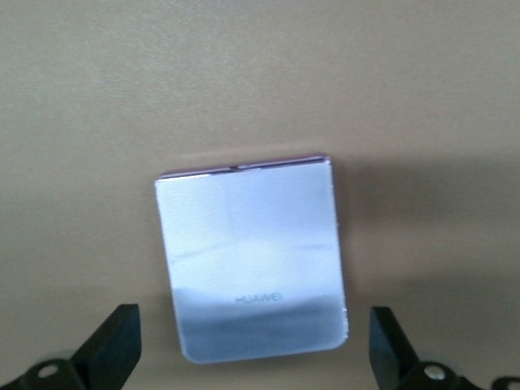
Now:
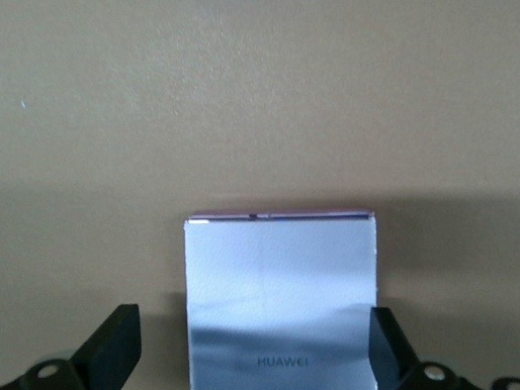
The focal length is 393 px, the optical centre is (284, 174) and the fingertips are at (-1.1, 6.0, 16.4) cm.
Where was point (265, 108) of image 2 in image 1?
[220, 69]
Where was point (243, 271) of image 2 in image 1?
[213, 220]
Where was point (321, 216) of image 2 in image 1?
[280, 163]
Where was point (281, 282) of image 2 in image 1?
[249, 227]
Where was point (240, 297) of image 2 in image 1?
[213, 244]
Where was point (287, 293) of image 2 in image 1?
[256, 236]
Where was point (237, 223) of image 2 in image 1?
[203, 176]
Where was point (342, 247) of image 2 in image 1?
[302, 189]
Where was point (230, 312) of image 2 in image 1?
[206, 259]
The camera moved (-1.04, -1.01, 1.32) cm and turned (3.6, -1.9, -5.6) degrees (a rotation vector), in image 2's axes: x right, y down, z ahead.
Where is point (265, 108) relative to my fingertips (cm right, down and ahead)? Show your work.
In image 1: (220, 69)
Lens distortion: small
Corrected for the turn = (220, 69) rotated by (-3.6, 1.9, 5.6) degrees = (243, 90)
Shift in x = 243 - 265 = -22 px
Pixels from centre = 243 - 284 = -41 px
Depth = (focal length × move right - pixels from centre × move ahead) / shift = (393 × (-1.04) - (-41) × 1.32) / (-22) = (-408.72 - (-54.12)) / (-22) = -354.6 / (-22) = 16.1 cm
Right of the camera = (x - centre x) × depth / focal length = (265 - 284) × 16.1 / 393 = -0.8 cm
Down from the camera = (y - centre y) × depth / focal length = (108 - 174) × 16.1 / 393 = -2.7 cm
From the fingertips = (right, down, depth) - fingertips = (-0.8, -2.7, 16.1) - (-1.1, 6.0, 16.4) = (0.3, -8.7, -0.3) cm
Would closing now pinch that exact spot? no
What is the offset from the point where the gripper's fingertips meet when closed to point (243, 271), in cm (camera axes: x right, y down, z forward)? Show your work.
In image 1: (213, 220)
Lens distortion: small
Corrected for the turn = (213, 220) rotated by (-3.6, 1.9, 5.6) degrees = (220, 238)
Shift in y = 238 - 271 = -33 px
Pixels from centre = 238 - 174 = 64 px
Depth = (focal length × move down - pixels from centre × move ahead) / shift = (393 × (-1.01) - 64 × 1.32) / (-33) = (-396.93 - 84.48) / (-33) = -481.41 / (-33) = 14.6 cm
Right of the camera = (x - centre x) × depth / focal length = (243 - 284) × 14.6 / 393 = -1.5 cm
Down from the camera = (y - centre y) × depth / focal length = (271 - 174) × 14.6 / 393 = 3.6 cm
From the fingertips = (right, down, depth) - fingertips = (-1.5, 3.6, 14.6) - (-1.1, 6.0, 16.4) = (-0.4, -2.4, -1.8) cm
Would closing now pinch that exact spot? no
